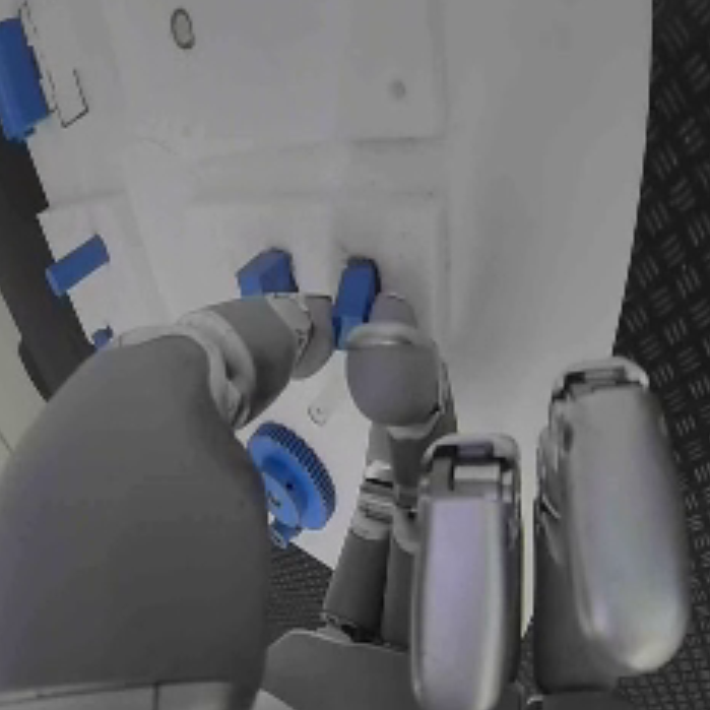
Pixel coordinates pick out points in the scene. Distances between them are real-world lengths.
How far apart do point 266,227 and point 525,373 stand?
0.10 meters

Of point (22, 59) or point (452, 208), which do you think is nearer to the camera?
point (452, 208)

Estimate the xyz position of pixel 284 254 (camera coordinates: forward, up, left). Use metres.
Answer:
(0.147, 0.029, 0.025)

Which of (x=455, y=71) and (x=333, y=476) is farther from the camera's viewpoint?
(x=333, y=476)

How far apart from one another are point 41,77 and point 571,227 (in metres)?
0.28

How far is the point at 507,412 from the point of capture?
0.14 m

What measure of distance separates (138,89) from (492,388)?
17.5cm

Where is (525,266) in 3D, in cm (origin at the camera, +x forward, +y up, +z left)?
(11.3, 2.0, -4.9)

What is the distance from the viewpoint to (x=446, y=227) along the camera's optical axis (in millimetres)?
119

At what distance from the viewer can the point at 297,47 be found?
4.35 inches

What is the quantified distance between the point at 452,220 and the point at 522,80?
1.47 inches

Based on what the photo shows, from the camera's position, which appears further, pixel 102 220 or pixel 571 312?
pixel 102 220

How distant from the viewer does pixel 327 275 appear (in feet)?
0.47

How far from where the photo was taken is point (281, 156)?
0.14 m

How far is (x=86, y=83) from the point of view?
149 mm

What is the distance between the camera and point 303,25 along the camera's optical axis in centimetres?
10.6

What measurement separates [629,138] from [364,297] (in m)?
0.08

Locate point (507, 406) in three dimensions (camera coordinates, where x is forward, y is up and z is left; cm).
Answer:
(13.5, -1.3, -5.2)

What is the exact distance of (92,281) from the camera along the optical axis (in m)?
0.25

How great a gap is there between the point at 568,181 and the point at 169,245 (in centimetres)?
17.9

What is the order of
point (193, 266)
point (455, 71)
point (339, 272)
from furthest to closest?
point (193, 266), point (339, 272), point (455, 71)

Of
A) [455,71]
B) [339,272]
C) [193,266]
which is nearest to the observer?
[455,71]

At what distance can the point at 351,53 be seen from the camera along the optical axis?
0.10 meters
